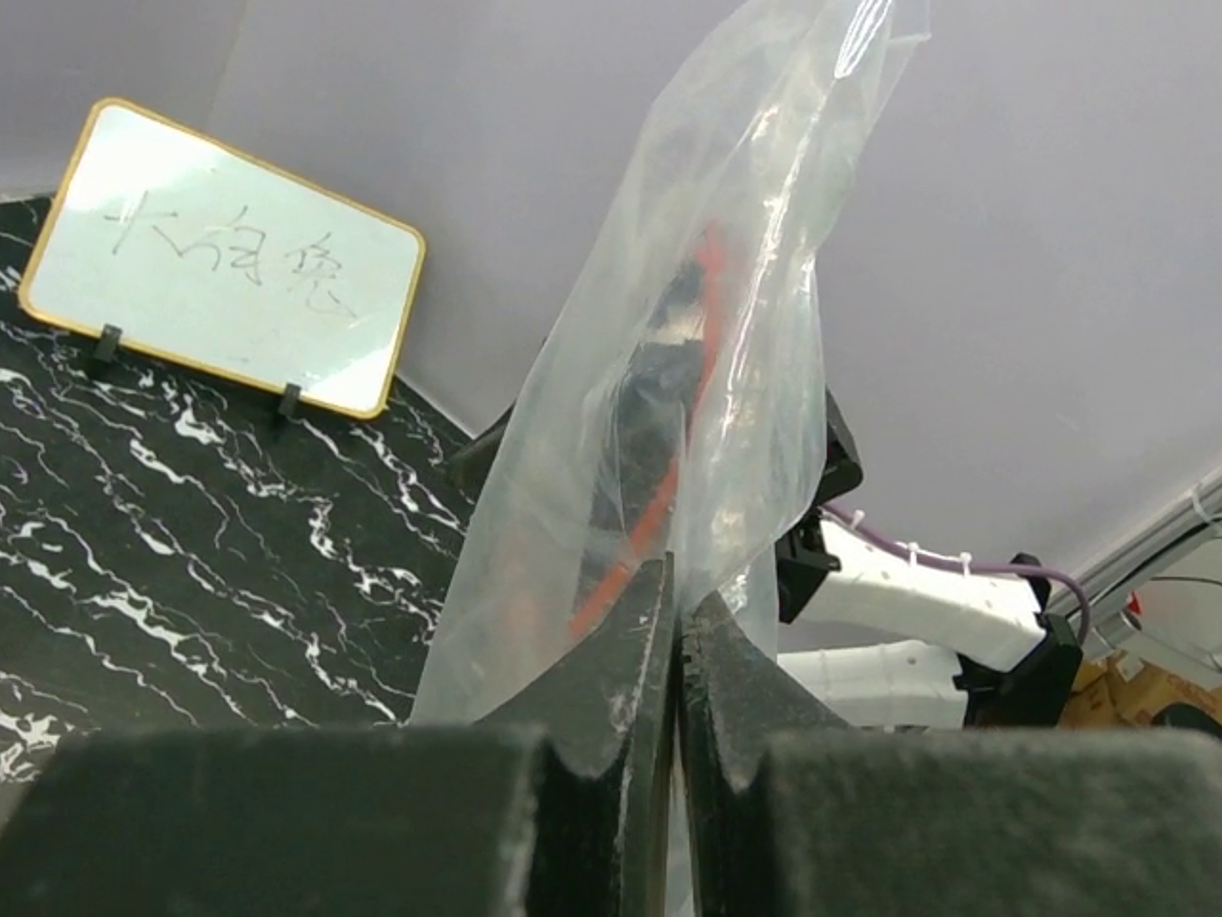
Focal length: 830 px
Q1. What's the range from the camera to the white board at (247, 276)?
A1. 75.5 centimeters, roughly.

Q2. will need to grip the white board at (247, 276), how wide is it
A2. I'd estimate 20.6 centimeters.

